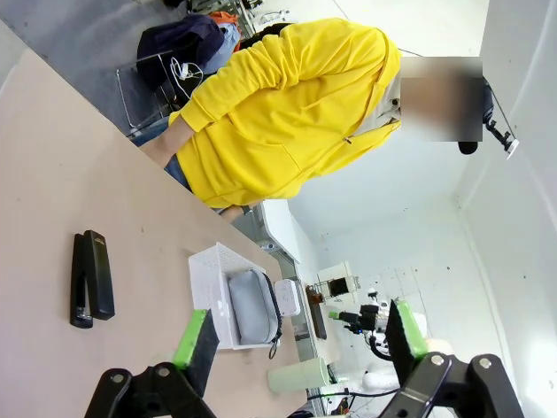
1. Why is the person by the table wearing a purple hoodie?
The hoodie isn't purple; it is yellow.
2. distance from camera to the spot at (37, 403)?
Relative to the camera, the spot at (37, 403) sits at a depth of 8.6 inches.
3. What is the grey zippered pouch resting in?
The grey pouch is in a white basket.
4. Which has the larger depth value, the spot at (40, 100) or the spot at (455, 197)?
Of the pair the spot at (40, 100) and the spot at (455, 197), the one farther out is the spot at (455, 197).
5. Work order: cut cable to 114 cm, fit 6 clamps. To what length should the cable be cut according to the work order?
The cable should be cut to 114 cm.
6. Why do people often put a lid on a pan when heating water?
A lid keeps the heat in, so the water boils faster.
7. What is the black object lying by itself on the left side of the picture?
A stapler
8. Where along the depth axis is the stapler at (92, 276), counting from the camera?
The stapler at (92, 276) appears at a camera distance of 12.7 inches.
